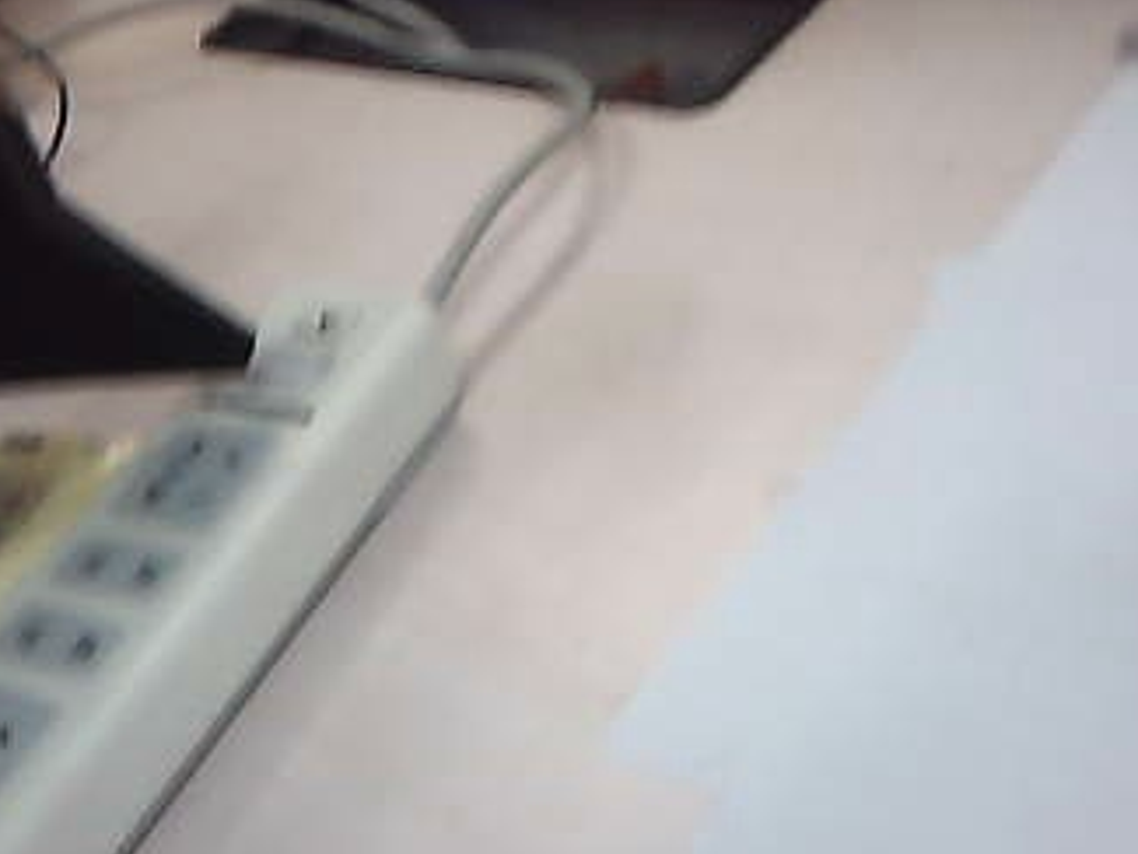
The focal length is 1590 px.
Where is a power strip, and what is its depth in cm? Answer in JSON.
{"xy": [22, 778], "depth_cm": 33.0}
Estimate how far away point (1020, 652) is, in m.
0.32
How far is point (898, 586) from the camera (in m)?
0.34
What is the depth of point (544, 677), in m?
0.35
